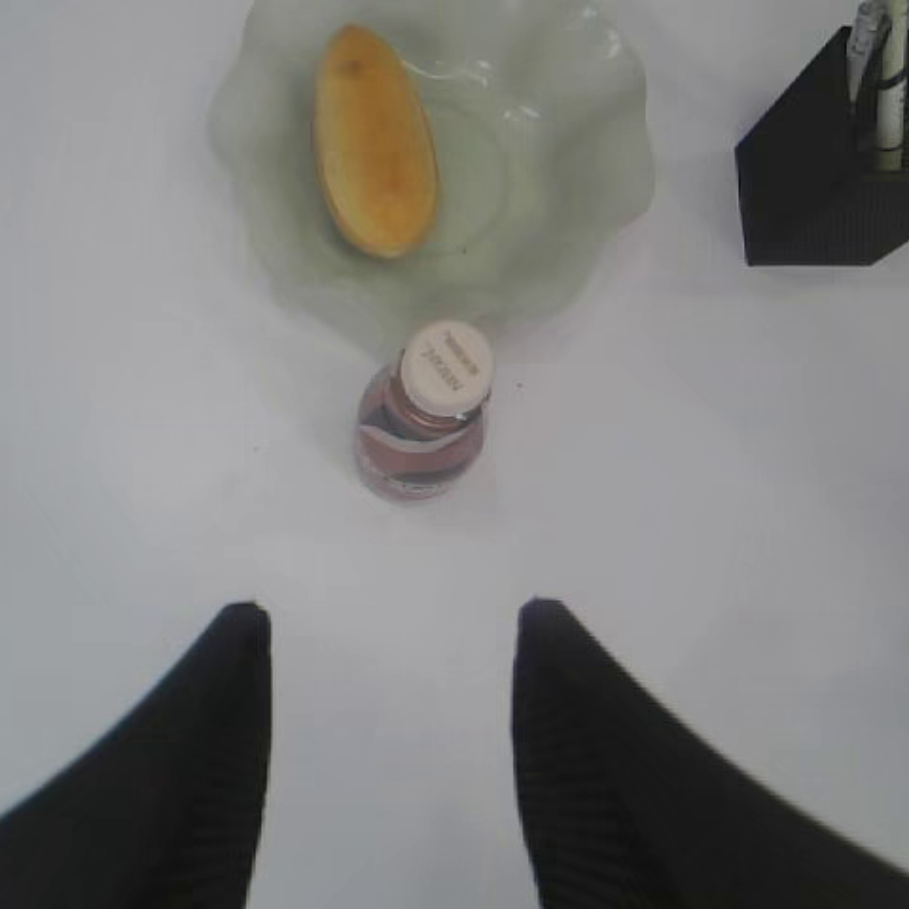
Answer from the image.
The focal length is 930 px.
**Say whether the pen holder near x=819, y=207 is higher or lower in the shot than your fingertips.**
higher

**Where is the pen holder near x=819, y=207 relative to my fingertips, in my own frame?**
right 8.1 inches, then up 0.3 inches, then forward 13.8 inches

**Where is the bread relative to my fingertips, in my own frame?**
left 0.2 inches, then up 1.0 inches, then forward 13.9 inches

